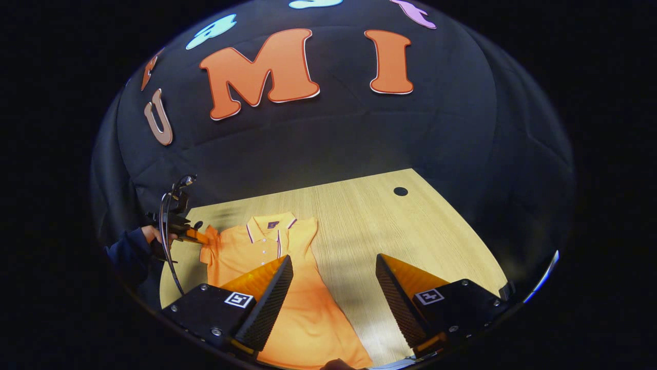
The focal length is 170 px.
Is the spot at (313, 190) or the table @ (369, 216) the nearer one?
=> The table @ (369, 216)
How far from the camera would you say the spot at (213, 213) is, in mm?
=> 563 millimetres
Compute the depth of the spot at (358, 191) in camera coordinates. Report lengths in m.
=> 0.594 metres
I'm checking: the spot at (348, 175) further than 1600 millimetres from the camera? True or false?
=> False
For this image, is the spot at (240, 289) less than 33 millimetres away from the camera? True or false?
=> False
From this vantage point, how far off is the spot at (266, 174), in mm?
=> 576 millimetres
